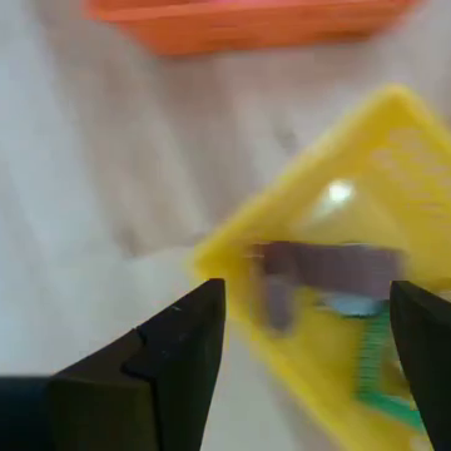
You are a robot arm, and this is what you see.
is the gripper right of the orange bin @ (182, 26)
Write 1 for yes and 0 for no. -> 1
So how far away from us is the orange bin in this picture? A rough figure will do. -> Around 175 mm
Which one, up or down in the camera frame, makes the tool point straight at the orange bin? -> Up
